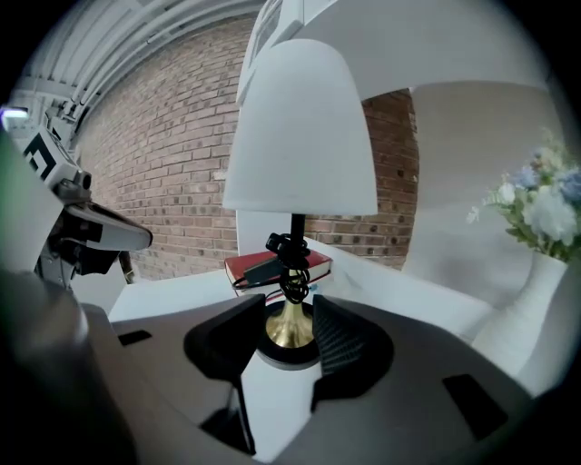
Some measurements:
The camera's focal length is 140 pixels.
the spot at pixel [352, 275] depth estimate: 335 millimeters
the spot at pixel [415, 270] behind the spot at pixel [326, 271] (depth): 176 millimeters
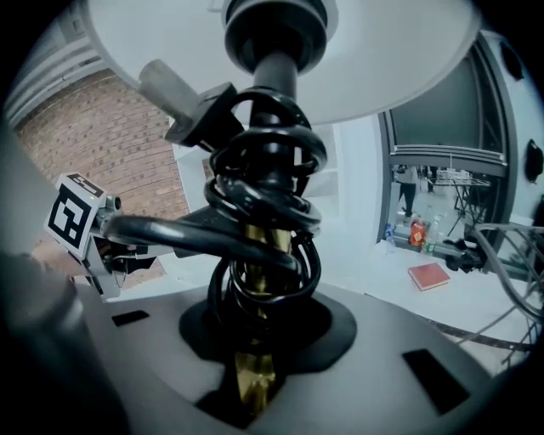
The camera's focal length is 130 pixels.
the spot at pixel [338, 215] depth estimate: 598 millimeters
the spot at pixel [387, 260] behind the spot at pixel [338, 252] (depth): 98 millimeters
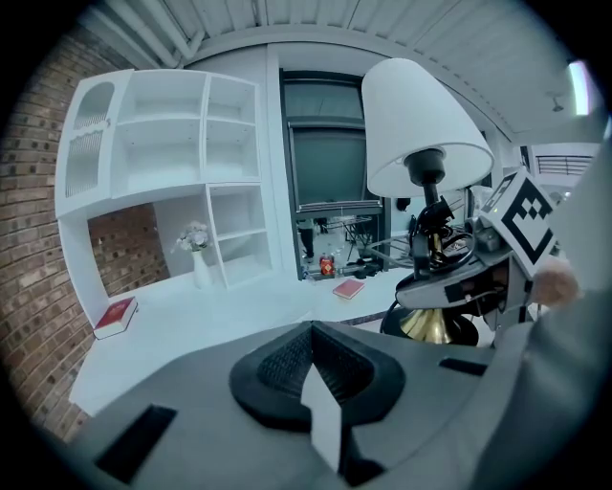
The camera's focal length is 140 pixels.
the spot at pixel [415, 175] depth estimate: 134 millimeters
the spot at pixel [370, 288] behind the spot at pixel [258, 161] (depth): 574 millimeters
